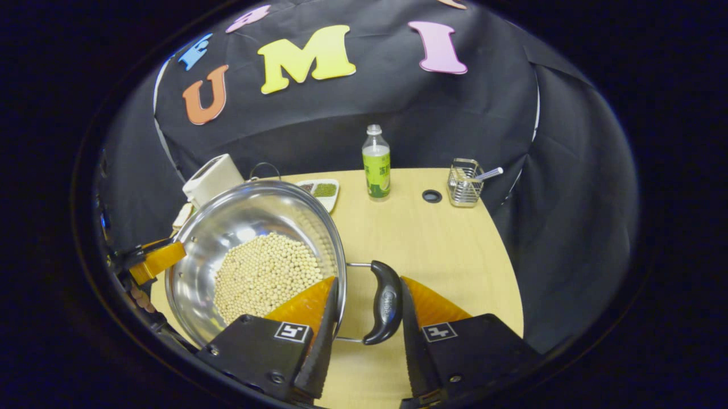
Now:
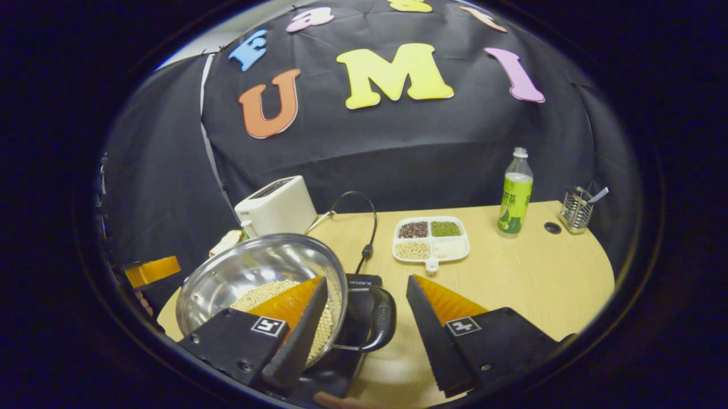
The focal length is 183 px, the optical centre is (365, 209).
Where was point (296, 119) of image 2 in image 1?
[225, 106]
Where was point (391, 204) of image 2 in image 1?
[299, 168]
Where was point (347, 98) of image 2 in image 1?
[262, 85]
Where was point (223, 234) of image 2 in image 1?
[180, 208]
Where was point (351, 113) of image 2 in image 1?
[266, 96]
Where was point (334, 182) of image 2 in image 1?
[256, 153]
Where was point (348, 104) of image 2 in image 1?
[263, 90]
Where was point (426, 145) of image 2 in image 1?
[325, 118]
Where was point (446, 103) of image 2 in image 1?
[347, 80]
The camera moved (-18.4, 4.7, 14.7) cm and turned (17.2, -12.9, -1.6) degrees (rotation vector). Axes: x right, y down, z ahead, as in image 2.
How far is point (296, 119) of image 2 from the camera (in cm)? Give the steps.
Same point in image 1: (225, 106)
Lens distortion: too large to triangulate
Estimated depth: about 55.9 cm
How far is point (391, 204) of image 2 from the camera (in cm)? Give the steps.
Same point in image 1: (299, 168)
Lens distortion: too large to triangulate
Estimated depth: about 64.5 cm
